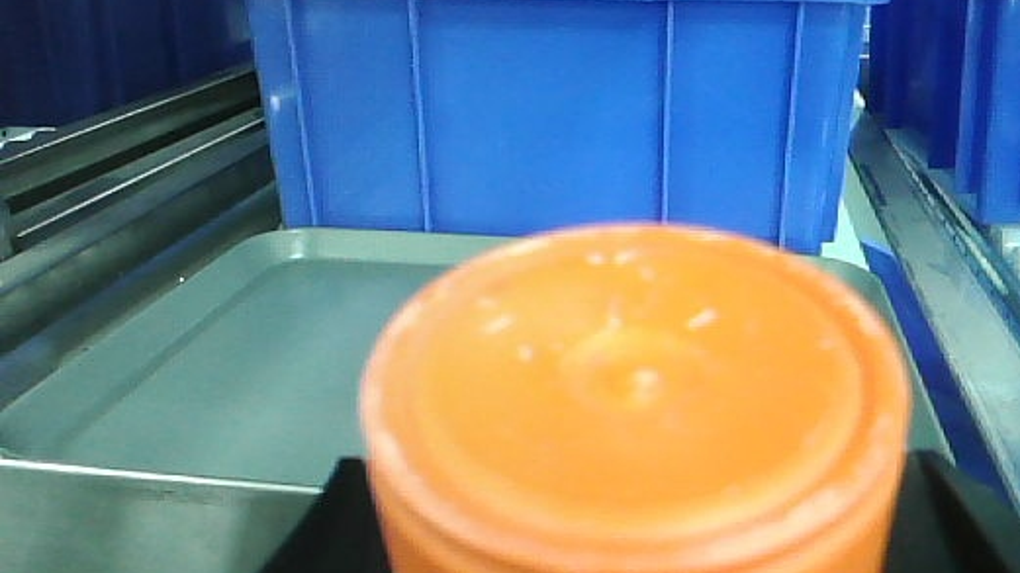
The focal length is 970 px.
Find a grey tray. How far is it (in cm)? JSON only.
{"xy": [198, 349], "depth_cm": 46.2}
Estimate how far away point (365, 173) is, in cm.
56.0
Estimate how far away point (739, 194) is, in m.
0.548
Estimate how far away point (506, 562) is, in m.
0.065
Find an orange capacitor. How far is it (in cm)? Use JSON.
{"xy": [637, 407], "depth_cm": 7.8}
